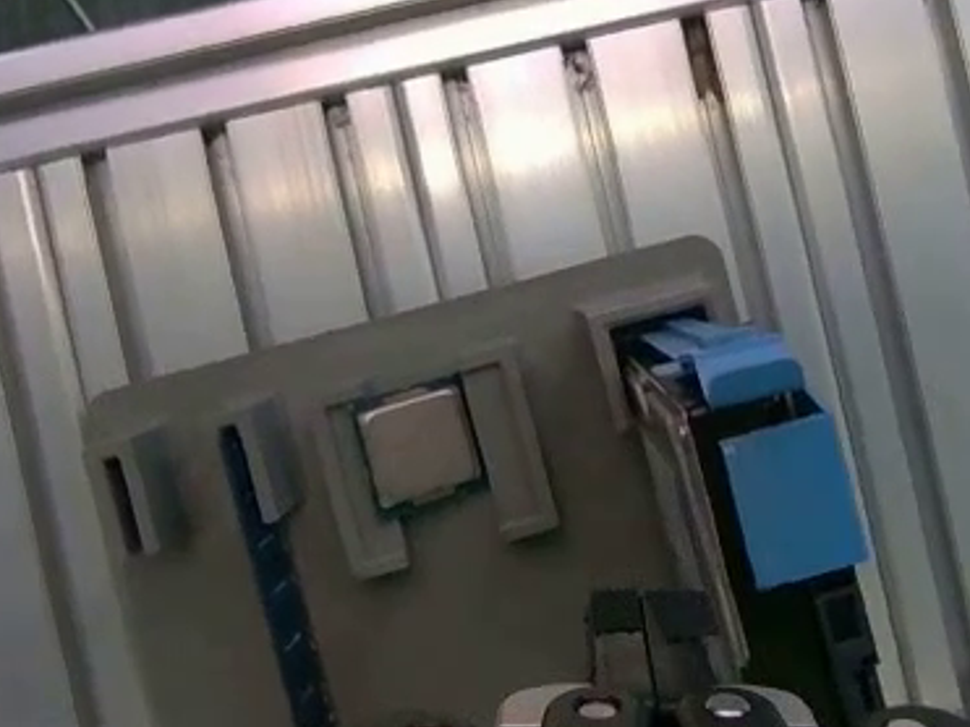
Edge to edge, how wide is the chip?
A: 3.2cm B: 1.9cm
A
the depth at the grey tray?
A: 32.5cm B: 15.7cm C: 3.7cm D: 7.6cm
A
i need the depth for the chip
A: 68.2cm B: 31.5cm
B
